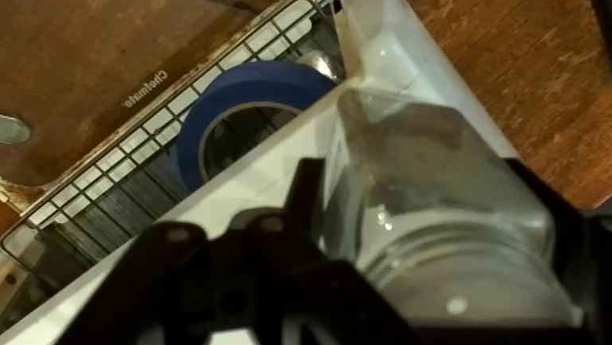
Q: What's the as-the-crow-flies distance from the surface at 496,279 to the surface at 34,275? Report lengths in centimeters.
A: approximately 35.4 cm
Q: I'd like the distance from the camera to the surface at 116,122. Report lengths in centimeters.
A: approximately 41.6 cm
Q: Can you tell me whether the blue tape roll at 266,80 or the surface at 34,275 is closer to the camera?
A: the blue tape roll at 266,80
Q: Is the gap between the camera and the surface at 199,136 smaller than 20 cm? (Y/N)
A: N
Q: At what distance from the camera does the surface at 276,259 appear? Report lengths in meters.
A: approximately 0.112 m
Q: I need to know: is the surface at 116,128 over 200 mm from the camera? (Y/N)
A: Y
